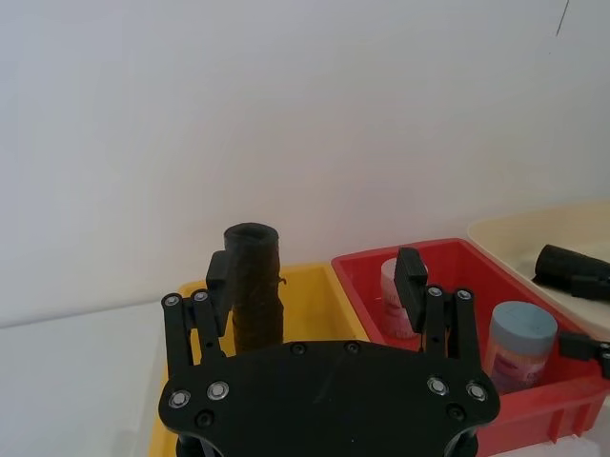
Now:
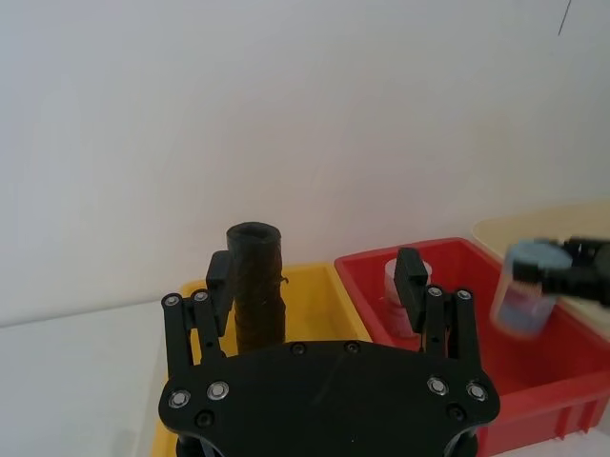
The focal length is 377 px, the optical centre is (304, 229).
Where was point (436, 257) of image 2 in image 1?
[433, 257]
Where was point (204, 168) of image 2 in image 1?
[202, 168]
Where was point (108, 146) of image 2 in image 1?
[105, 146]
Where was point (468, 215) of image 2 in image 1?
[465, 215]
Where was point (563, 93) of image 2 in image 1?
[561, 94]
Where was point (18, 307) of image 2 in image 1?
[15, 307]
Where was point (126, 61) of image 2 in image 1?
[123, 61]
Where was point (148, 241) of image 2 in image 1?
[145, 241]
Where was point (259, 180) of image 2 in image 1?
[257, 180]
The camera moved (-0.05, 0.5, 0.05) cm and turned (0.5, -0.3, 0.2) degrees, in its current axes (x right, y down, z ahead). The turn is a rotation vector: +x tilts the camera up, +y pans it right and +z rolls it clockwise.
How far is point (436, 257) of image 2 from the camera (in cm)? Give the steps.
Same point in image 1: (433, 257)
Lens distortion: small
With the camera's turn undone = (433, 257) rotated by (-0.5, 0.3, -0.2) degrees = (435, 260)
Disparity in y = 260 - 257 = 3 px, too small to triangulate
Depth by eye ≈ 50.8 cm
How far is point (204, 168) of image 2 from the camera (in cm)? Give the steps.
Same point in image 1: (202, 168)
Lens distortion: small
With the camera's turn undone = (202, 168) rotated by (-0.5, 0.3, -0.2) degrees = (204, 172)
Disparity in y = 172 - 168 = 4 px, too small to triangulate
Depth by eye ≈ 46.1 cm
